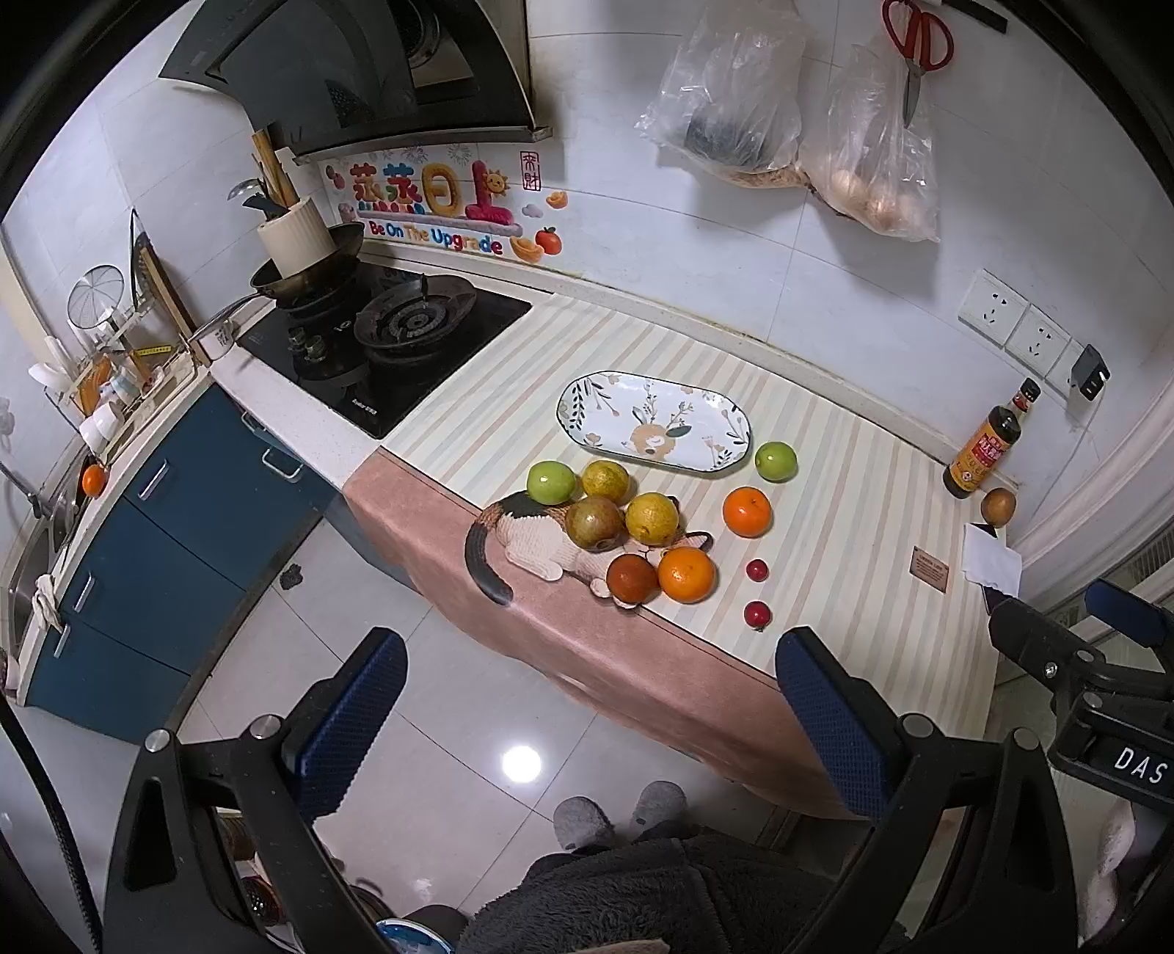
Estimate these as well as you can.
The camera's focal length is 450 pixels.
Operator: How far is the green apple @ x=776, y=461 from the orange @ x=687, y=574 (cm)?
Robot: 21.3 centimeters
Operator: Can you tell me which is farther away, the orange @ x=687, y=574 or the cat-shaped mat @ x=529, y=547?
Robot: the cat-shaped mat
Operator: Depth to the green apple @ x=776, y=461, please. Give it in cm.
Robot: 56.4 centimeters
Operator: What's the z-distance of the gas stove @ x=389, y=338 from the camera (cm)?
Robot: 75.6 centimeters
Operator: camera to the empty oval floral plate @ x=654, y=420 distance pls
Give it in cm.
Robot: 64.9 centimeters
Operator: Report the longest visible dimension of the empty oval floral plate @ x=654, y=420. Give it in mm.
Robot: 285 millimeters
